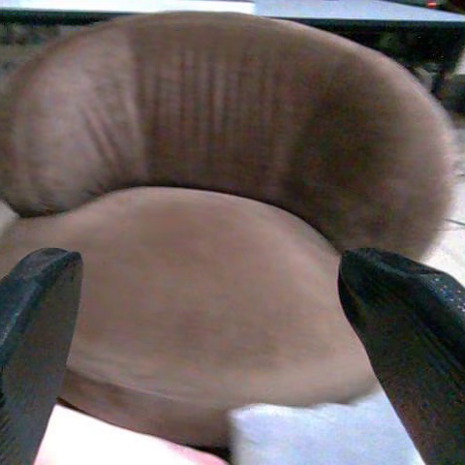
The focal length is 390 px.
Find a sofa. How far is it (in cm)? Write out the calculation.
Pixel: (200, 262)
Endpoints: (7, 229), (438, 229)
Span in pixels = 438 - 7 = 431 px
Actual span ≈ 76.1 cm
Distance = focal length × actual span / span in pixels = 390 × 76.1 / 431 = 68.9 cm
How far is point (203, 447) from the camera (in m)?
0.585
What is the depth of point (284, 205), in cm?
85.9
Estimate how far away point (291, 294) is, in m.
0.607
